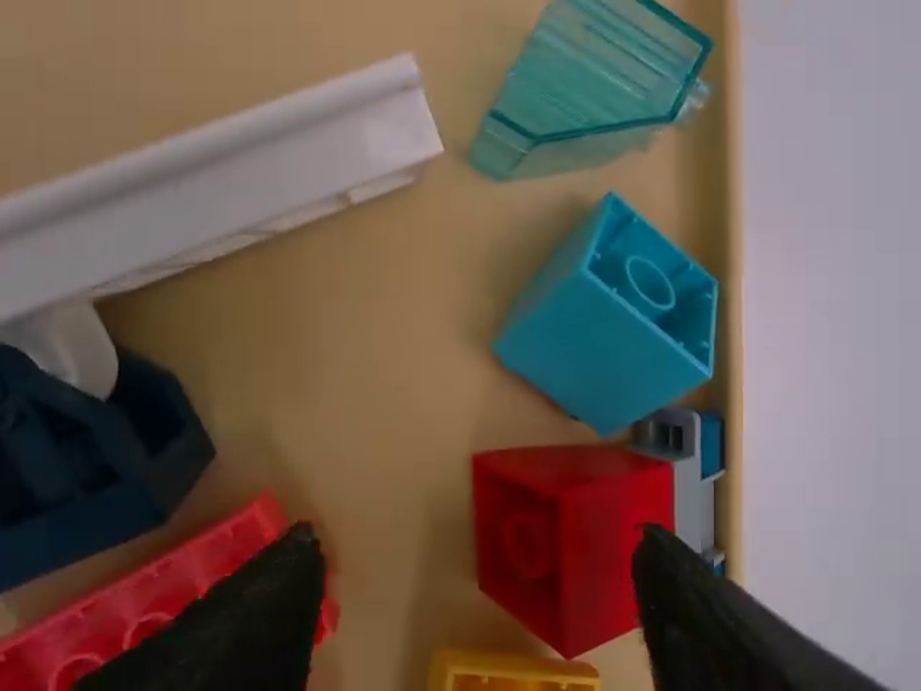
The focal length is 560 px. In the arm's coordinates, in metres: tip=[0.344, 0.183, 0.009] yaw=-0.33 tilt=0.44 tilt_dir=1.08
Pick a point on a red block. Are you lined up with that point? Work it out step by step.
Red block: at (583, 526)
Where the gripper would land: (464, 498)
Offset right in the image ≈ 0.021 m
Offset up in the image ≈ 0.002 m
Image right, in the arm's axes = (cos(yaw), sin(yaw)) = (cos(-0.33), sin(-0.33)) = (0.946, -0.324)
Image up, in the arm's axes = (-sin(yaw), cos(yaw)) = (0.324, 0.946)
Move = offset right * image right + offset up * image up = 0.021 * (0.946, -0.324) + 0.002 * (0.324, 0.946) = (0.021, -0.005) m
New position = tip + move = (0.344, 0.183) + (0.021, -0.005) = (0.365, 0.178) m
Length of the move = sqrt(0.021^2 + (-0.005)^2) = 0.022 m
Lined up (within 0.02 m)? 0.022 >= 0.02, so no
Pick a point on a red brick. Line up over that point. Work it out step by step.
Red brick: at (160, 606)
Where the gripper would land: (464, 498)
Offset right in the image ≈ -0.063 m
Offset up in the image ≈ -0.017 m
Image right, in the arm's axes = (cos(yaw), sin(yaw)) = (cos(-0.33), sin(-0.33)) = (0.946, -0.324)
Image up, in the arm's axes = (-sin(yaw), cos(yaw)) = (0.324, 0.946)
Move = offset right * image right + offset up * image up = -0.063 * (0.946, -0.324) + (-0.017) * (0.324, 0.946) = (-0.065, 0.004) m
New position = tip + move = (0.344, 0.183) + (-0.065, 0.004) = (0.279, 0.187) m
Length of the move = sqrt((-0.065)^2 + 0.004^2) = 0.065 m
Lined up before the move (within 0.02 m)? 0.065 >= 0.02, so no
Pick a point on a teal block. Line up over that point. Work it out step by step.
Teal block: at (612, 324)
Where the gripper would land: (464, 498)
Offset right in the image ≈ 0.026 m
Offset up in the image ≈ 0.038 m
Image right, in the arm's axes = (cos(yaw), sin(yaw)) = (cos(-0.33), sin(-0.33)) = (0.946, -0.324)
Image up, in the arm's axes = (-sin(yaw), cos(yaw)) = (0.324, 0.946)
Move = offset right * image right + offset up * image up = 0.026 * (0.946, -0.324) + 0.038 * (0.324, 0.946) = (0.037, 0.028) m
New position = tip + move = (0.344, 0.183) + (0.037, 0.028) = (0.381, 0.211) m
Length of the move = sqrt(0.037^2 + 0.028^2) = 0.046 m
Lined up before the move (within 0.02 m)? 0.046 >= 0.02, so no
